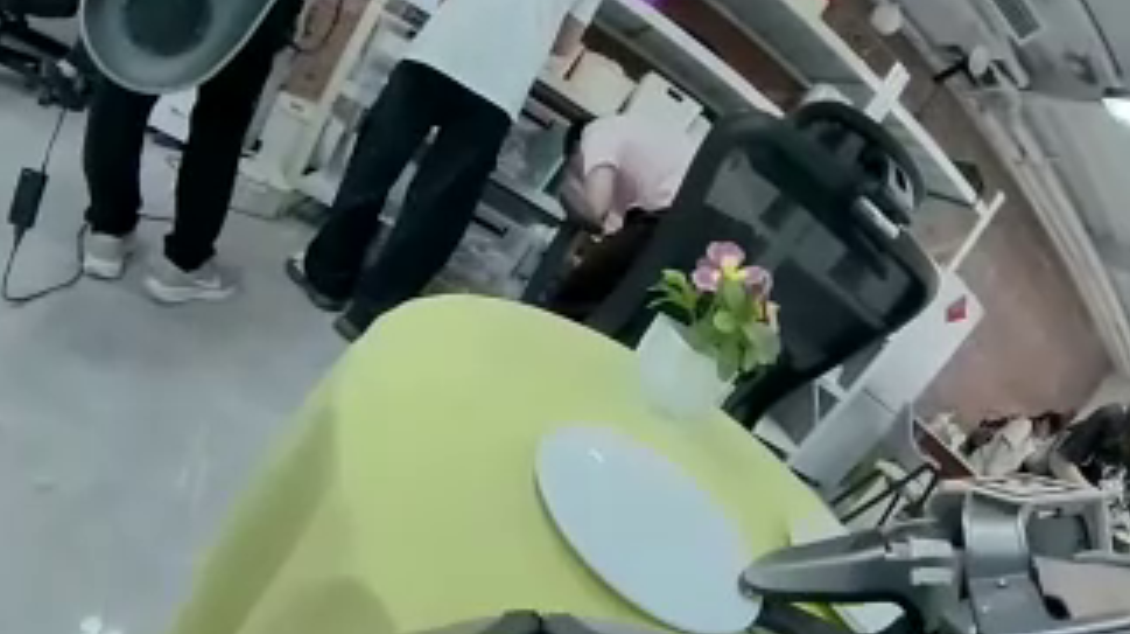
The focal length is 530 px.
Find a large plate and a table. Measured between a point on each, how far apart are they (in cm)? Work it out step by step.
Large plate: at (641, 527), depth ≈ 27.5 cm
Table: at (372, 499), depth ≈ 20.2 cm
Gap in the image plane ≈ 12.6 cm
Depth gap = 27.5 − 20.2 = 7.3 cm
Total distance = √(gap in the image plane² + depth gap²) = √(12.6² + 7.3²) = 14.6 cm
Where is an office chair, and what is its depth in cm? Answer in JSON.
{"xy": [827, 236], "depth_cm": 75.7}
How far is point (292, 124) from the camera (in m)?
1.974
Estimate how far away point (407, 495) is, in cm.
21.4
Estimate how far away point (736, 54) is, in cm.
232.1
